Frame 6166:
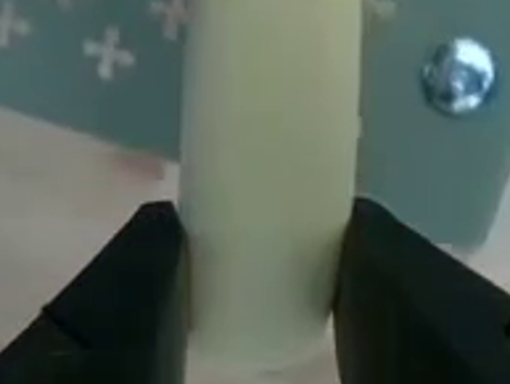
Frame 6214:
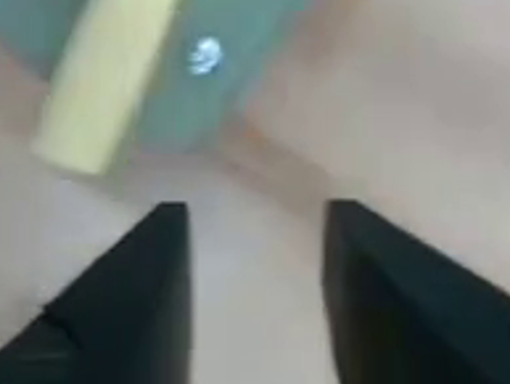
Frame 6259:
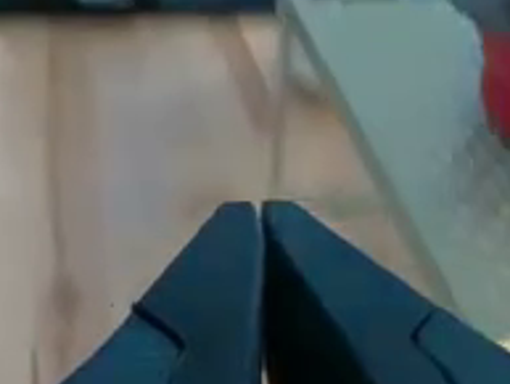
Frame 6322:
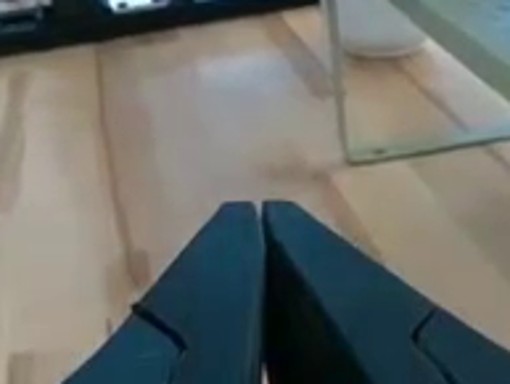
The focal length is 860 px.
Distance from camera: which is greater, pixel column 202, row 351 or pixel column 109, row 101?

pixel column 109, row 101

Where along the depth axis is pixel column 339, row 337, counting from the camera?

approximately 0.073 m

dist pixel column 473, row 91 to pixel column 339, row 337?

approximately 0.518 m

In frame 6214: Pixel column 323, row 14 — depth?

approximately 0.332 m

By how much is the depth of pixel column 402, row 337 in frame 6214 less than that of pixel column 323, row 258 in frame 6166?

0.023 m

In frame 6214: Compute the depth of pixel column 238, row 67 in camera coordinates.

approximately 0.203 m

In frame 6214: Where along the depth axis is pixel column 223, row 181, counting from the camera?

approximately 0.340 m

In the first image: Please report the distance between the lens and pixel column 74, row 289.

approximately 0.079 m

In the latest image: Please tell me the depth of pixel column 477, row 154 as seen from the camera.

approximately 0.493 m

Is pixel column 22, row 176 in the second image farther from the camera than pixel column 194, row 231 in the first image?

yes

